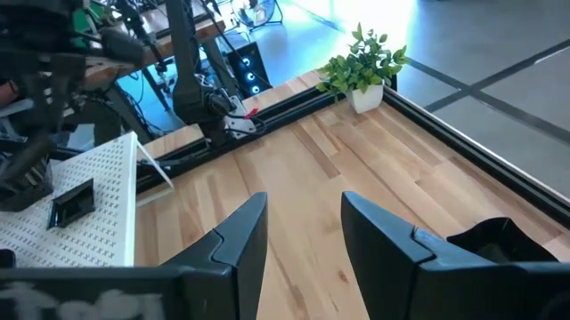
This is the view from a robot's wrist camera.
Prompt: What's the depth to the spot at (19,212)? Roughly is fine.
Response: 43 cm

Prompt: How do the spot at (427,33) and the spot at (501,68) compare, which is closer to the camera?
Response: the spot at (501,68)

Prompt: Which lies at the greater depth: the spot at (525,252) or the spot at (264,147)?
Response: the spot at (264,147)

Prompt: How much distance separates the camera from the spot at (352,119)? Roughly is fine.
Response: 63 cm

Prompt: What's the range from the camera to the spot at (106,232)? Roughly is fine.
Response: 35 cm

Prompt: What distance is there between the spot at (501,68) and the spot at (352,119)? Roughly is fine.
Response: 198 cm

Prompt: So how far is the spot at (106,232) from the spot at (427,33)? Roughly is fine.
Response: 294 cm

